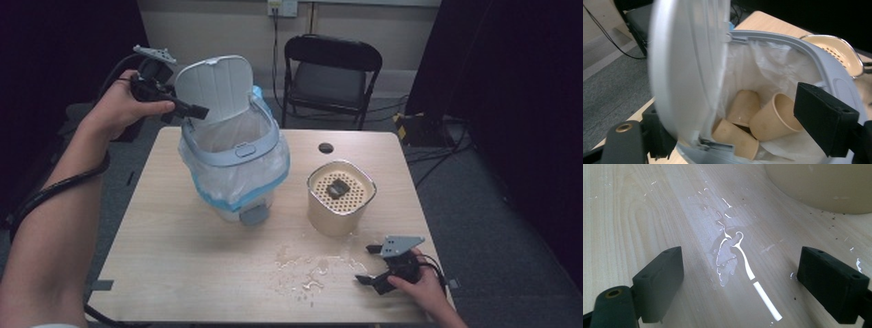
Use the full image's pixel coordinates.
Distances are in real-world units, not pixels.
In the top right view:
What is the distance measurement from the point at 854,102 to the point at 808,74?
7.1 cm

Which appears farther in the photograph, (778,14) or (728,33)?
(778,14)

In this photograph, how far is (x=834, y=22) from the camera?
1.072m

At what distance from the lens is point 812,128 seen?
82 millimetres

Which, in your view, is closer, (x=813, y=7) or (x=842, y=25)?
(x=842, y=25)

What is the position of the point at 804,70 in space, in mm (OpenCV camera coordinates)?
(120, -18, 231)

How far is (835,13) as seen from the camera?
1.037 meters

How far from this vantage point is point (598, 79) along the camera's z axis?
47.92 inches

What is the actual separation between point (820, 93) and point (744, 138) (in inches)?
8.68

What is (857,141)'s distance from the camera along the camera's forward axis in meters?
0.063

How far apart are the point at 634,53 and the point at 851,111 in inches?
63.85

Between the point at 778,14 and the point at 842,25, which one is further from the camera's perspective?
the point at 778,14

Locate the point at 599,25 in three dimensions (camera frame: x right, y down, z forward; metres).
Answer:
(-0.969, -0.425, 1.107)

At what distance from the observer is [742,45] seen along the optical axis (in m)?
0.230

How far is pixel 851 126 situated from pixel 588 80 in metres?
1.664

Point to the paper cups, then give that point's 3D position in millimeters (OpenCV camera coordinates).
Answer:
(773, 115), at (75, 55, 243)

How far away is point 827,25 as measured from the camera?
112.5 centimetres

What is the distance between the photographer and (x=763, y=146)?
0.284m
